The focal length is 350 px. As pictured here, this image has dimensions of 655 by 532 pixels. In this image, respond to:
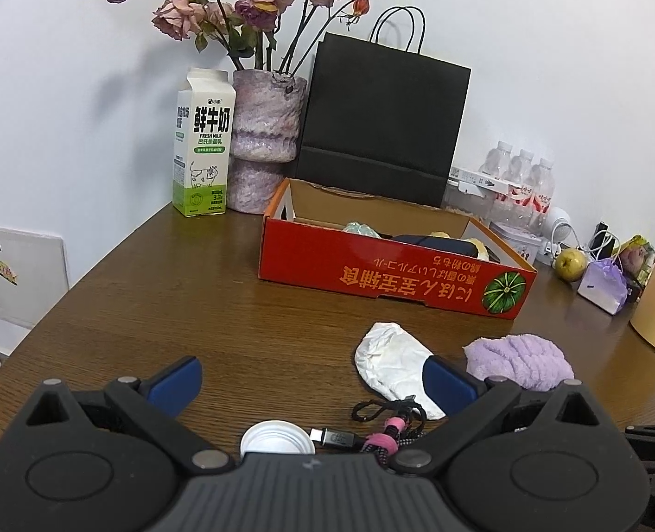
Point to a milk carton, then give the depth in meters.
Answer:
(203, 145), 0.469 meters

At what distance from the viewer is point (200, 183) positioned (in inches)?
19.42

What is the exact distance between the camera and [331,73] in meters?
0.487

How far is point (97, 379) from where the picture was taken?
0.192 meters

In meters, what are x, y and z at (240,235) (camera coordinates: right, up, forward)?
(-0.121, 0.043, 0.470)

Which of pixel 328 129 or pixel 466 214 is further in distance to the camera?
pixel 466 214

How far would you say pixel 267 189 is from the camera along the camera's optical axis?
557 millimetres

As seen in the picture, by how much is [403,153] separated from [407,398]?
426 millimetres

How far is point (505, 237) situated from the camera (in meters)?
0.591

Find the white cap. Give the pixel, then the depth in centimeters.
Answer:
(277,440), 17.1 centimeters

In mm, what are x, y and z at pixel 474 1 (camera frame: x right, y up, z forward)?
(310, 547, 509)

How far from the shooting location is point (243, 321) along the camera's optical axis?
0.296 m

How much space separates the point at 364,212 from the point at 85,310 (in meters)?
0.434

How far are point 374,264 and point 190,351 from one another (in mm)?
201

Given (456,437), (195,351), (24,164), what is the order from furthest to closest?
(24,164) → (195,351) → (456,437)

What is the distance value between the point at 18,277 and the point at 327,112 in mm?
924

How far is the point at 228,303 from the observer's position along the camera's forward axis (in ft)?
1.035

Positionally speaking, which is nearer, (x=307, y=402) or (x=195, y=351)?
(x=307, y=402)

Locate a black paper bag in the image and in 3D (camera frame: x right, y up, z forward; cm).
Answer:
(384, 122), at (9.3, 23.1, 51.9)

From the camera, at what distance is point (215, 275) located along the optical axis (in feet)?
1.181
